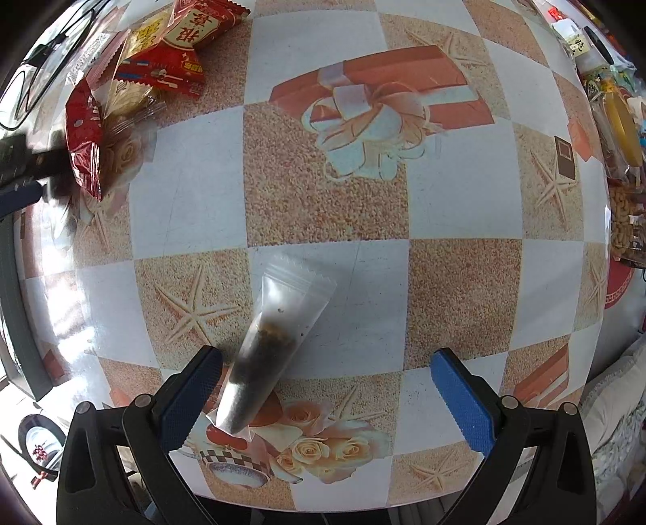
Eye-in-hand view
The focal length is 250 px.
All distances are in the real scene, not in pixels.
Q: how far apart point (440, 274) and point (482, 151)
Tell me briefly.
A: Straight line: 65 millimeters.
Q: Depth ordering question: point (303, 64) in front of point (500, 390) relative to the camera?
A: yes
Q: Measure the straight-line distance from point (167, 165) to point (303, 64). Tell me briefly.
A: Roughly 79 millimeters.
Q: How far is point (482, 151) from where the picture was taken? Tell me briefly.
A: 91 millimeters, roughly.
Q: Please give distance of point (221, 298) from point (500, 390). Tell me briefly.
A: My estimate is 176 millimeters.
Q: How far back from the lens is point (221, 298)? Tell me briefly.
A: 107 millimeters from the camera.
